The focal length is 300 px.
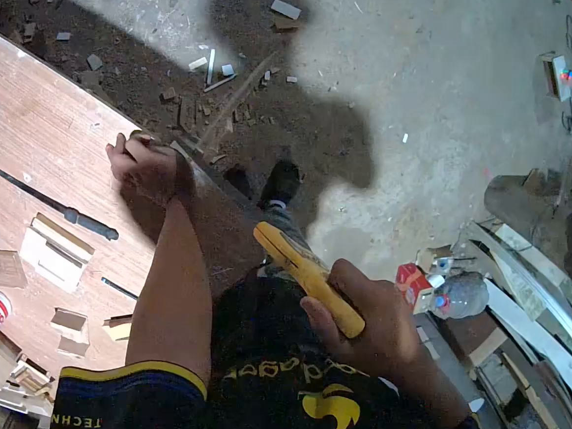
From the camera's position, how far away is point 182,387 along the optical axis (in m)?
0.212

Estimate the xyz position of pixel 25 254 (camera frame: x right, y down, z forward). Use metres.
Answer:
(-0.504, 0.068, 0.425)

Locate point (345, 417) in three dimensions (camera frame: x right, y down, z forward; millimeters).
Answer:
(59, 178, 222)

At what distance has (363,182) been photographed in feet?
4.619

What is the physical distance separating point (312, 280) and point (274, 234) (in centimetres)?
5.9

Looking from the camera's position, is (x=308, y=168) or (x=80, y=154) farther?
(x=308, y=168)

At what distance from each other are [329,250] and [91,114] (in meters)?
1.280

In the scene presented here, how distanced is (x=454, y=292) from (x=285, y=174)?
1.322 m

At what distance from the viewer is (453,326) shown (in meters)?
1.783

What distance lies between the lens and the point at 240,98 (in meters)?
1.137

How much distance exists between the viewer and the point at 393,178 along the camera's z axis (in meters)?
1.436

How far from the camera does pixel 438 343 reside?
1687 mm

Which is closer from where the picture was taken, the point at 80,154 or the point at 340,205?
the point at 80,154

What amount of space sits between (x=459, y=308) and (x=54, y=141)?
200.2 cm

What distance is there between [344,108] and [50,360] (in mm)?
1427

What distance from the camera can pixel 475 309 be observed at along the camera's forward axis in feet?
5.332

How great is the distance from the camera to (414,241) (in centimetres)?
164.1

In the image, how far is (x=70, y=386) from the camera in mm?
173

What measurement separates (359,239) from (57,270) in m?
1.345

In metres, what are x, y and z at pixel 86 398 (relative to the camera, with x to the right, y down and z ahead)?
(-0.159, 0.148, 0.171)
